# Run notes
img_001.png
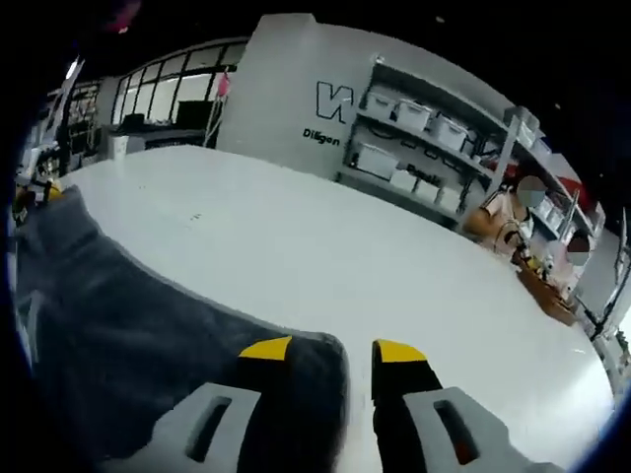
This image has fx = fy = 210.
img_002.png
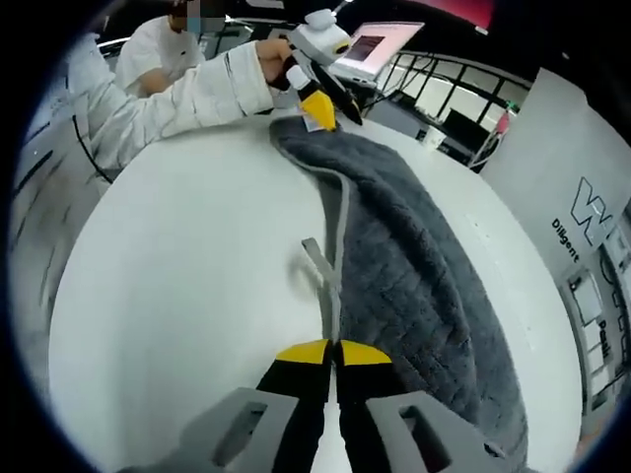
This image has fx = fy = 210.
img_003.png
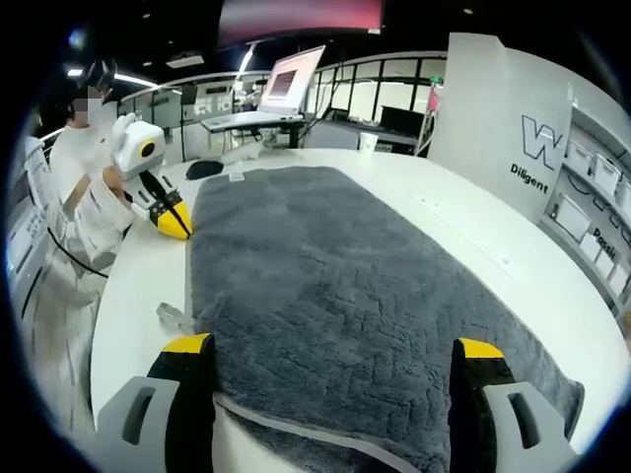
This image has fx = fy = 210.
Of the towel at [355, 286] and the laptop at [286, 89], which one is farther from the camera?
The laptop.
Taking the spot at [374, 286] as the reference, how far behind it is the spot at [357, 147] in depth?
1873 mm.
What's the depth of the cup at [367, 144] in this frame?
735 mm.
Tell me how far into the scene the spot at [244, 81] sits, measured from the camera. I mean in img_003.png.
3973 mm.
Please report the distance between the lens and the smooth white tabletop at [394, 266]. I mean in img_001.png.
295 mm.
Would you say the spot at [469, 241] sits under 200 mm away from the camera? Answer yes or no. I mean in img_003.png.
No.
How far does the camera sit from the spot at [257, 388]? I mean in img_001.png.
64 mm.
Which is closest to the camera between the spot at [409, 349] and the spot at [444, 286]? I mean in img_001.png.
The spot at [409, 349].
